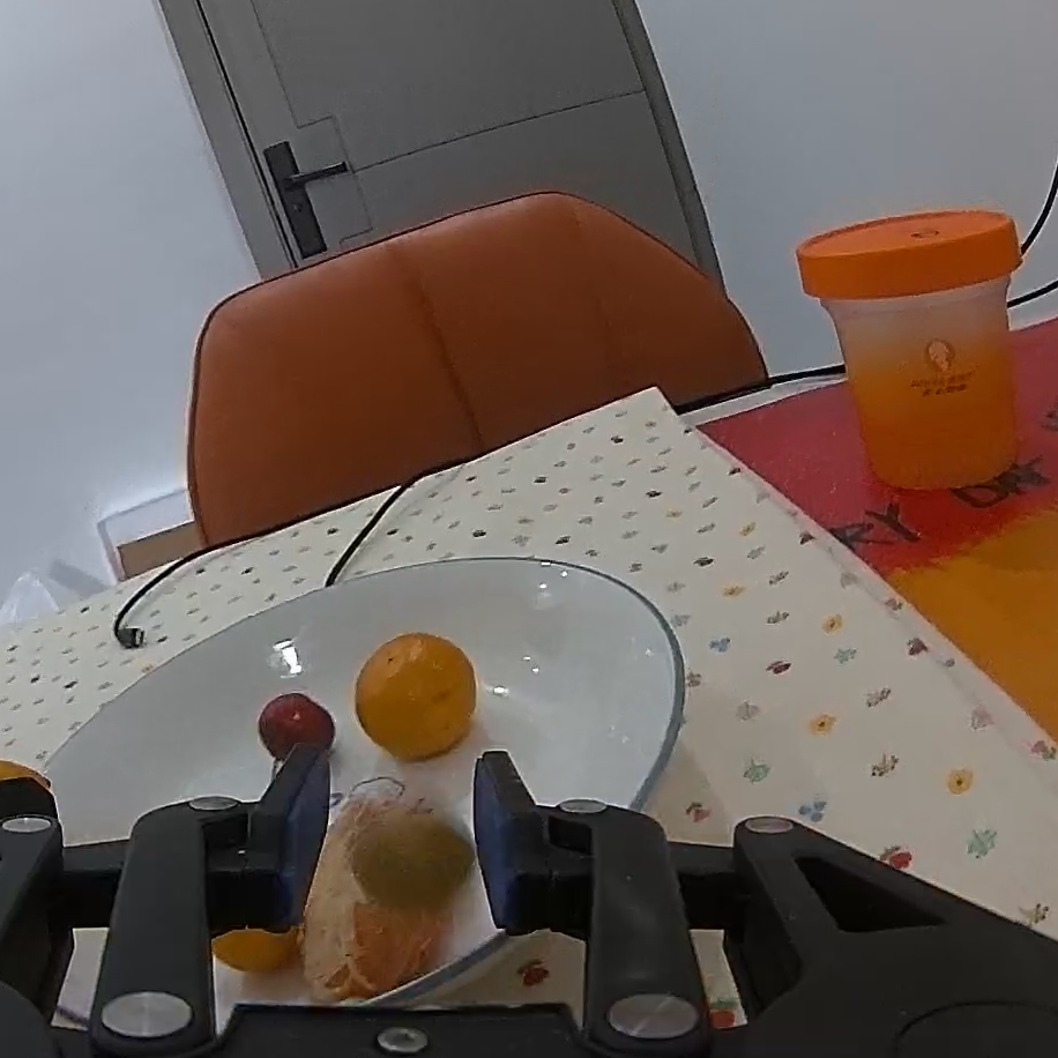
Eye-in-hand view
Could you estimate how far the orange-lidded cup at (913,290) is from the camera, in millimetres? 278 millimetres, roughly.
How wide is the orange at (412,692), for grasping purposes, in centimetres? roughly 3.7 centimetres
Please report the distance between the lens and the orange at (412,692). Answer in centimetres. I'd say 25.7 centimetres.
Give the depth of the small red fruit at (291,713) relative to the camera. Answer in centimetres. Looks like 28.0 centimetres.
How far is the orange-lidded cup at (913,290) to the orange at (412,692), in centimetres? Just about 24.1 centimetres.
